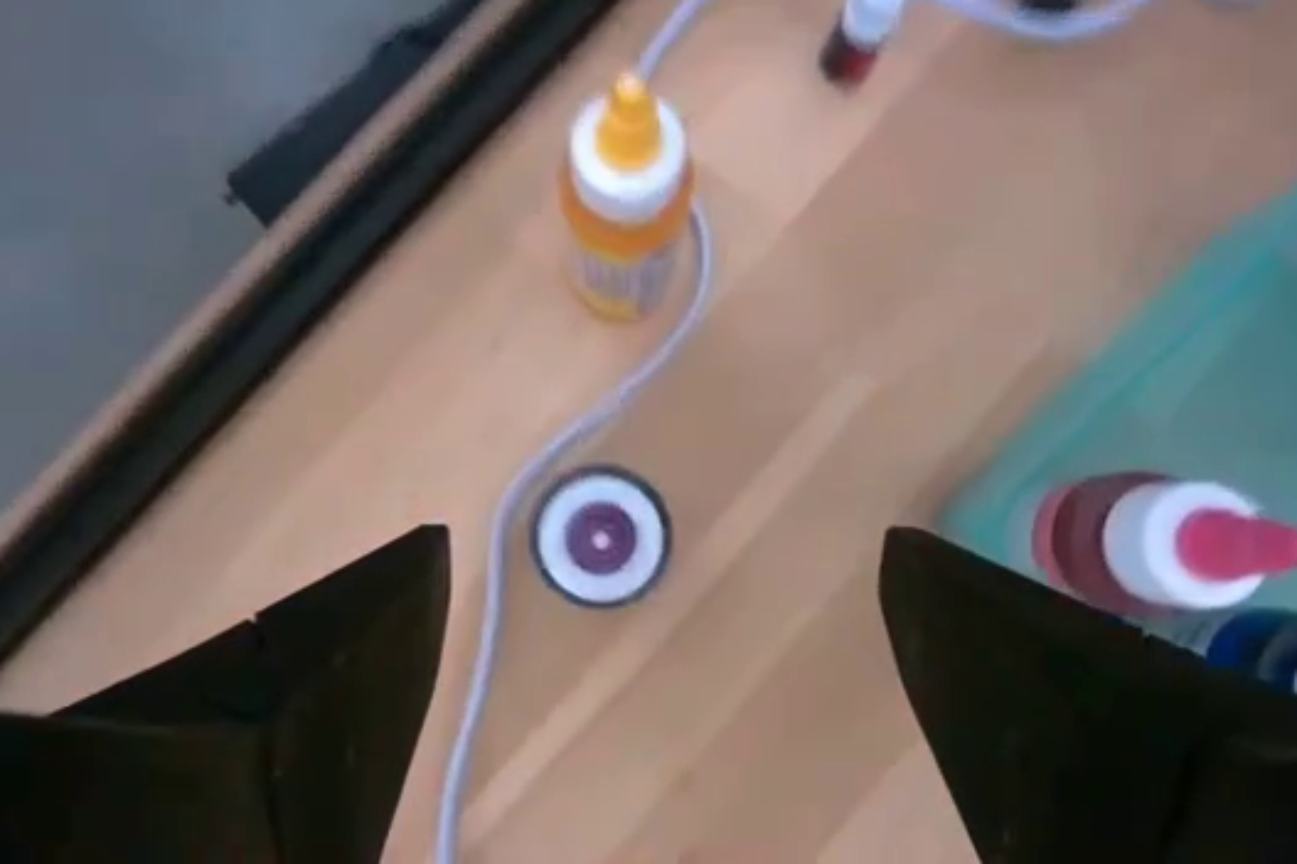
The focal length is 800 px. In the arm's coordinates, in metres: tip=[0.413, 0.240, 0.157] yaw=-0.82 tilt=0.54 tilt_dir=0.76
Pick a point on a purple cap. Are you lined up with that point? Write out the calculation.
Purple cap: at (601, 535)
Spot straight below the gripper: (638, 576)
Gap right in the picture ≈ -0.008 m
Gap up in the picture ≈ 0.009 m
Picture right, in the arm's axes = (cos(yaw), sin(yaw)) = (cos(-0.82), sin(-0.82)) = (0.682, -0.731)
Picture up, in the arm's axes = (-sin(yaw), cos(yaw)) = (0.731, 0.682)
Move = gap right * picture right + gap up * picture up = -0.008 * (0.682, -0.731) + 0.009 * (0.731, 0.682) = (0.001, 0.012) m
New position = tip + move = (0.413, 0.240) + (0.001, 0.012) = (0.414, 0.252) m
Length of the move = sqrt(0.001^2 + 0.012^2) = 0.012 m
Lined up (within 0.02 m)? 0.012 < 0.02, so yes
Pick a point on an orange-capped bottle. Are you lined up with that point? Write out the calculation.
Orange-capped bottle: at (626, 200)
Spot straight below the gripper: (638, 576)
Gap right in the picture ≈ -0.002 m
Gap up in the picture ≈ 0.085 m
Picture right, in the arm's axes = (cos(yaw), sin(yaw)) = (cos(-0.82), sin(-0.82)) = (0.682, -0.731)
Picture up, in the arm's axes = (-sin(yaw), cos(yaw)) = (0.731, 0.682)
Move = gap right * picture right + gap up * picture up = -0.002 * (0.682, -0.731) + 0.085 * (0.731, 0.682) = (0.061, 0.059) m
New position = tip + move = (0.413, 0.240) + (0.061, 0.059) = (0.474, 0.299) m
Length of the move = sqrt(0.061^2 + 0.059^2) = 0.085 m
Lined up (within 0.02 m)? 0.085 >= 0.02, so no
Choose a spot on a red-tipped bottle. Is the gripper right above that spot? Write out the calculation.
Red-tipped bottle: at (1160, 540)
Spot straight below the gripper: (638, 576)
Gap right in the picture ≈ 0.112 m
Gap up in the picture ≈ 0.007 m
Picture right, in the arm's axes = (cos(yaw), sin(yaw)) = (cos(-0.82), sin(-0.82)) = (0.682, -0.731)
Picture up, in the arm's axes = (-sin(yaw), cos(yaw)) = (0.731, 0.682)
Move = gap right * picture right + gap up * picture up = 0.112 * (0.682, -0.731) + 0.007 * (0.731, 0.682) = (0.082, -0.077) m
New position = tip + move = (0.413, 0.240) + (0.082, -0.077) = (0.495, 0.163) m
Length of the move = sqrt(0.082^2 + (-0.077)^2) = 0.112 m
Lined up (within 0.02 m)? 0.112 >= 0.02, so no
